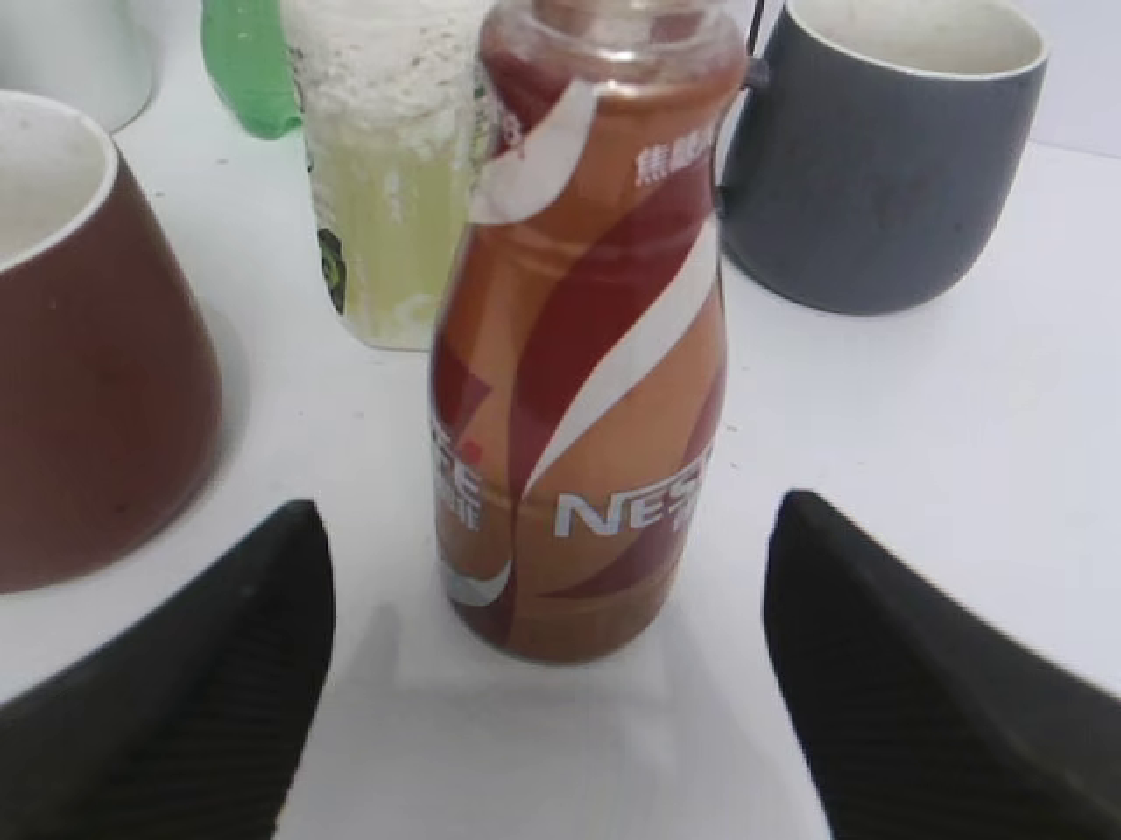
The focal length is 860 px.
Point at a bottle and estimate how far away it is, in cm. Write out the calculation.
Pixel: (578, 387)
Edge pixels: (440, 320), (723, 337)
Apparent span = √((723 − 440)² + (337 − 320)²) = 284 px
Physical span ≈ 4.9 cm
Depth = focal length × physical span / apparent span = 860 × 4.9 / 284 = 14.8 cm
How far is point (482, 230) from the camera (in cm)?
13.3
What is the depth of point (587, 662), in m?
0.190
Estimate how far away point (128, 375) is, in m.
0.177
